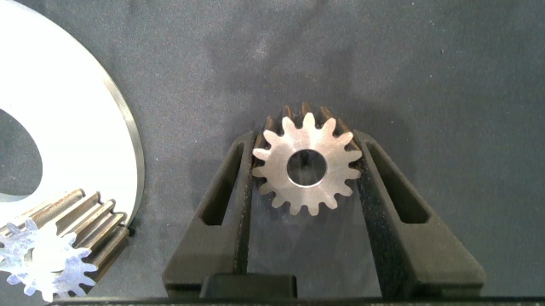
| pixel (481, 78) z distance from camera | 114mm |
| depth to pixel (124, 158) | 125mm |
| pixel (402, 175) to the planetary gear near (51, 250) dist | 137mm |
| measured depth of pixel (233, 167) | 101mm |
| farther target (pixel (284, 82), pixel (402, 175)) | pixel (284, 82) |
